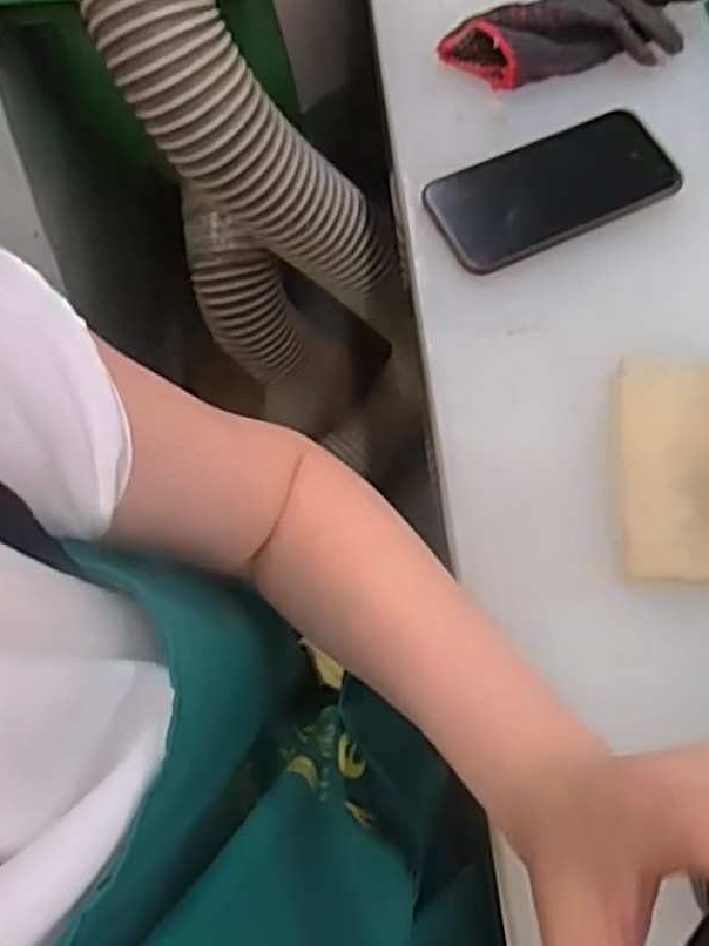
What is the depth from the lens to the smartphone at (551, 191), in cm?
51.3
